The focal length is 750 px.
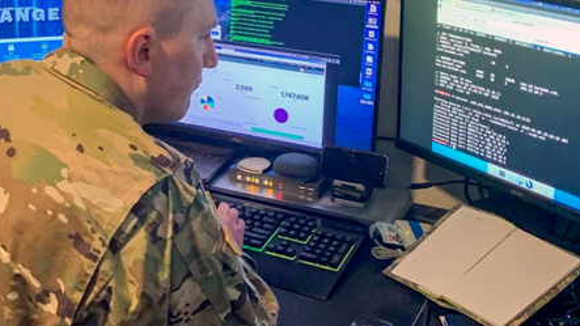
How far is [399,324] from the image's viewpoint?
1.13 m

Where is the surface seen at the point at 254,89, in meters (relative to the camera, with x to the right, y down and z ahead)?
(-0.07, -0.15, 1.51)

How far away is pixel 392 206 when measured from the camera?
1.45 metres

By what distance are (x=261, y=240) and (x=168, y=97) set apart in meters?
0.35

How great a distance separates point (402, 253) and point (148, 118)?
1.60 feet

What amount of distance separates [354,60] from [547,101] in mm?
389

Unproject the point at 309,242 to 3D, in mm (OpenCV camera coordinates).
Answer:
(35, 140, 1309)

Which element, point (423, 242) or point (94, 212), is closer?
point (94, 212)

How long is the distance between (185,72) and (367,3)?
45 cm

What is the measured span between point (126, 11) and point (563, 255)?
77cm

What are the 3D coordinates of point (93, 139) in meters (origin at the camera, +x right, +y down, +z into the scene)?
(-0.23, -0.03, 0.91)

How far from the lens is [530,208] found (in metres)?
1.40

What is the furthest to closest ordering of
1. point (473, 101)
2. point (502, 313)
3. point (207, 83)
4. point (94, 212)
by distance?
point (207, 83) → point (473, 101) → point (502, 313) → point (94, 212)

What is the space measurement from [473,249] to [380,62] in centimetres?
40

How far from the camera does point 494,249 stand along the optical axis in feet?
4.02

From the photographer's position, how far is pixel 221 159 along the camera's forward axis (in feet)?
5.27

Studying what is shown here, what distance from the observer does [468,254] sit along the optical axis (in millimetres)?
1223

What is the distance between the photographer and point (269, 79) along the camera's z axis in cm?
148

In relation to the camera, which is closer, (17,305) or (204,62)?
(17,305)

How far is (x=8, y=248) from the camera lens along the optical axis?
2.95ft

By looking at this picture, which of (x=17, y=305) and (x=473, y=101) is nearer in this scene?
(x=17, y=305)

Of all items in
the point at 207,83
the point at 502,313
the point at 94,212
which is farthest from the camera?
the point at 207,83

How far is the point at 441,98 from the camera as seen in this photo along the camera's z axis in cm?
135
